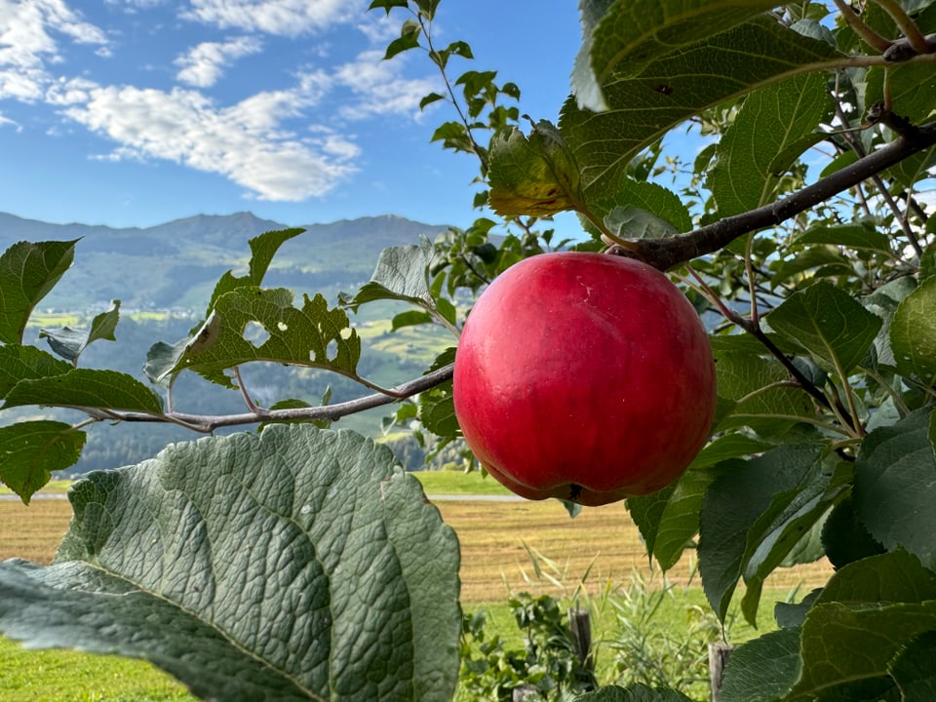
What's the distance from my viewpoint to the apple at pixel x=584, y=378? (Unit: meters) 0.282 meters
Measure the width of the apple at pixel x=584, y=378 from the image. (Unit: meters) 0.072 meters
From the camera, how far is the thin twig at pixel x=281, y=413? (Unit: meters) 0.418 meters
